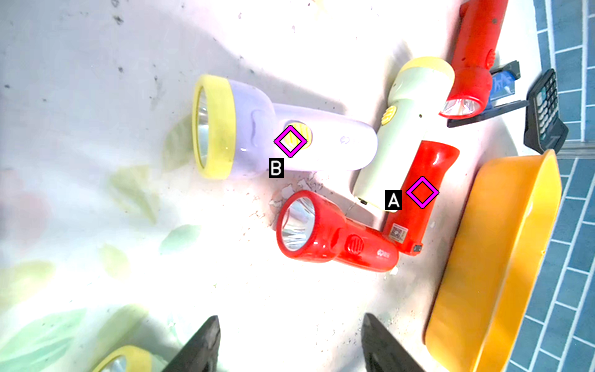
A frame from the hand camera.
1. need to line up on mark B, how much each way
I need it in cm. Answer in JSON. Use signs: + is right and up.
{"right_cm": 0.0, "up_cm": 6.3}
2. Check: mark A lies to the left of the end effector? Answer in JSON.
{"estimate": false}
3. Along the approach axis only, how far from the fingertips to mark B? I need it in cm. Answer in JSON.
{"estimate_cm": 5.0}
